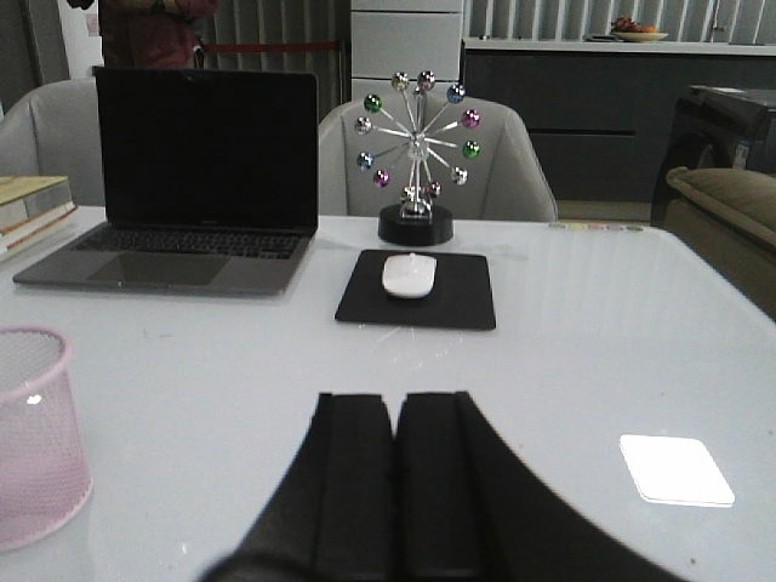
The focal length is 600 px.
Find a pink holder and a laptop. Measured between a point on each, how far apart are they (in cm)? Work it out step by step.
Pink holder: at (44, 469), depth ≈ 34.1 cm
Laptop: at (211, 150), depth ≈ 81.5 cm
Difference in the image plane ≈ 28.4 cm
Depth difference = 81.5 − 34.1 = 47.4 cm
Straight-line distance = √(difference in the image plane² + depth difference²) = √(28.4² + 47.4²) = 55.3 cm
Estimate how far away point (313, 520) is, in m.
0.080
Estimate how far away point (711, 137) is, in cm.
183.6
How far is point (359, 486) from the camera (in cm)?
8.7
